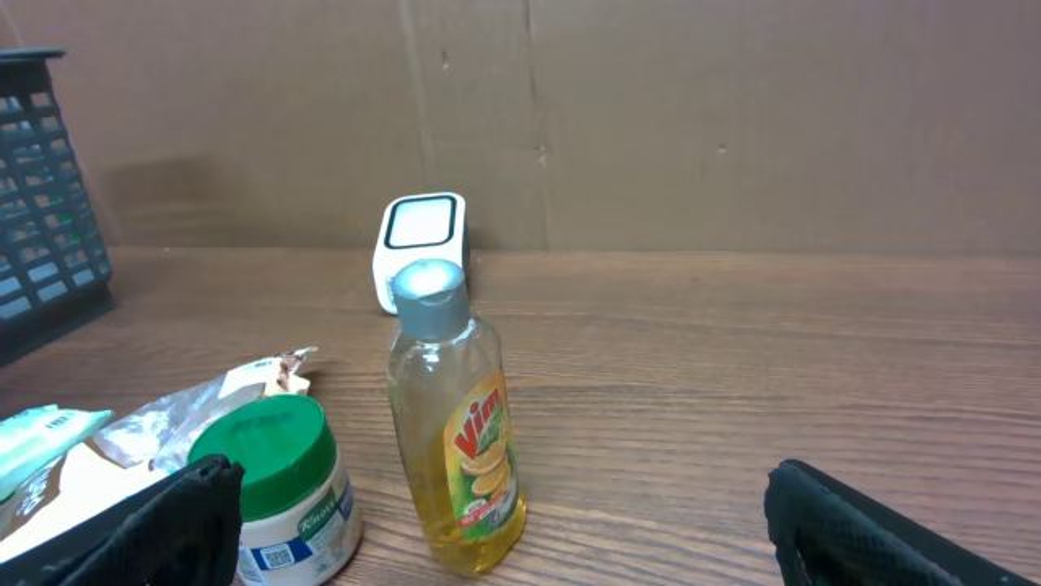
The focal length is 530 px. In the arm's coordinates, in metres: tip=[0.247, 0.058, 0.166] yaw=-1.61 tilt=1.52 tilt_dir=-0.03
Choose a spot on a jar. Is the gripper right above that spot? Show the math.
Jar: at (272, 437)
Going straight down, the gripper lands: below the image
Offset right in the image ≈ -0.131 m
Offset up in the image ≈ 0.128 m
Image right, in the arm's axes = (cos(yaw), sin(yaw)) = (cos(-1.61), sin(-1.61)) = (-0.039, -0.999)
Image up, in the arm's axes = (-sin(yaw), cos(yaw)) = (0.999, -0.039)
Move = offset right × image right + offset up × image up = -0.131 × (-0.039, -0.999) + 0.128 × (0.999, -0.039) = (0.133, 0.126) m
Target = tip + move = (0.247, 0.058) + (0.133, 0.126) = (0.380, 0.184) m
Distance to move = √(0.133² + 0.126²) = 0.183 m
Lined up (within 0.02 m)? 0.183 ≥ 0.02, so no
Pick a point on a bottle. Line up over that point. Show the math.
Bottle: at (449, 407)
Going straight down, the gripper lands: below the image
Offset right in the image ≈ -0.036 m
Offset up in the image ≈ 0.110 m
Image right, in the arm's axes = (cos(yaw), sin(yaw)) = (cos(-1.61), sin(-1.61)) = (-0.039, -0.999)
Image up, in the arm's axes = (-sin(yaw), cos(yaw)) = (0.999, -0.039)
Move = offset right × image right + offset up × image up = -0.036 × (-0.039, -0.999) + 0.110 × (0.999, -0.039) = (0.111, 0.032) m
Target = tip + move = (0.247, 0.058) + (0.111, 0.032) = (0.358, 0.090) m
Distance to move = √(0.111² + 0.032²) = 0.116 m
Already lined up (within 0.02 m)? 0.116 ≥ 0.02, so no
